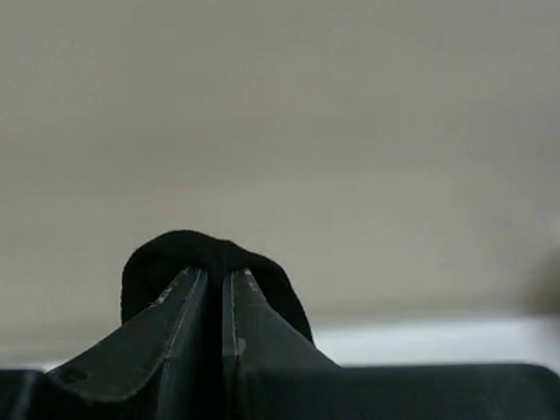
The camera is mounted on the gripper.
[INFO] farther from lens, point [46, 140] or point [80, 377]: Point [46, 140].
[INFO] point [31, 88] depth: 49.9 cm.
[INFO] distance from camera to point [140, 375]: 7.2 cm.
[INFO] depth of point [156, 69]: 50.6 cm.
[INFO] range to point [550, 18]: 53.7 cm.
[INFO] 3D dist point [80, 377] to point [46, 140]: 51.2 cm.
